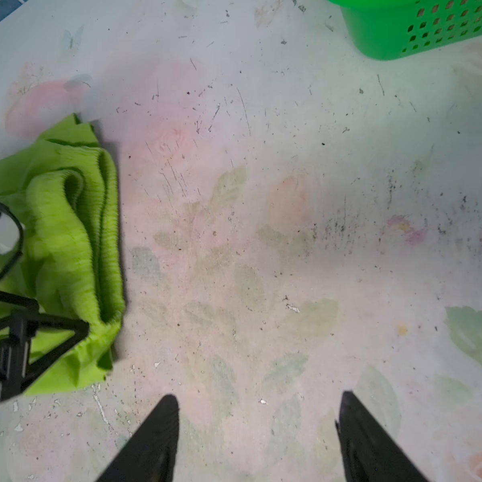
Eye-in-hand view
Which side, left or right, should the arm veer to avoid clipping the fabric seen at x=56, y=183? Right.
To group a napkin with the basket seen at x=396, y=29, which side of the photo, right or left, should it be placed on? Right.
